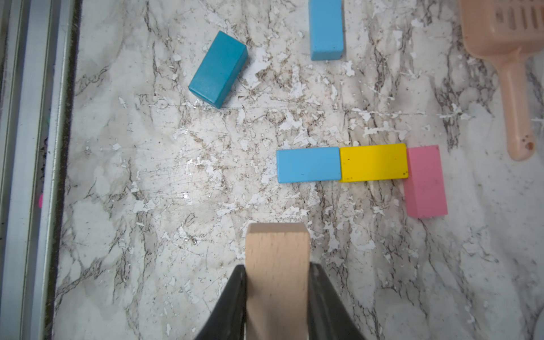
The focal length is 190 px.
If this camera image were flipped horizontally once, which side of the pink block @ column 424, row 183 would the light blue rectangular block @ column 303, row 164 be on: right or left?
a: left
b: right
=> b: right
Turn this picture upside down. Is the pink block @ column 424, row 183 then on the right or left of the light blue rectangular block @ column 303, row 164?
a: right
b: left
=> b: left
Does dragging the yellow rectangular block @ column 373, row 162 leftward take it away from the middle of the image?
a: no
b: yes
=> a: no
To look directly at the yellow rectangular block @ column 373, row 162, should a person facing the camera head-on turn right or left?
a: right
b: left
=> b: left
